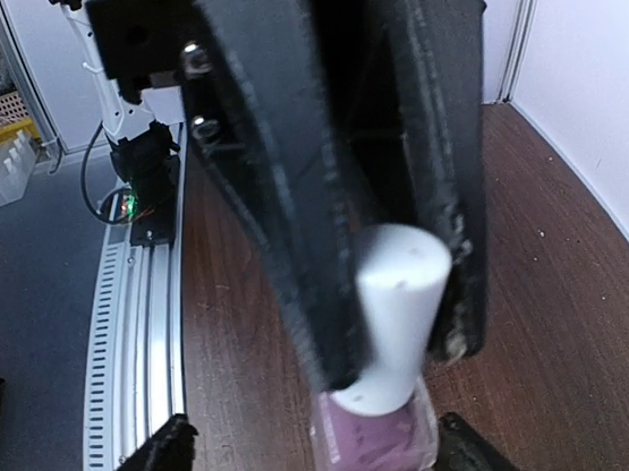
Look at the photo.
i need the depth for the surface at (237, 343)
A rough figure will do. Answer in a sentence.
In this image, the depth of the surface at (237, 343) is roughly 43 centimeters.
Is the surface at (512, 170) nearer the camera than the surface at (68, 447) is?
No.
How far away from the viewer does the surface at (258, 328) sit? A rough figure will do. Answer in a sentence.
The image puts the surface at (258, 328) at a depth of 44 centimeters.
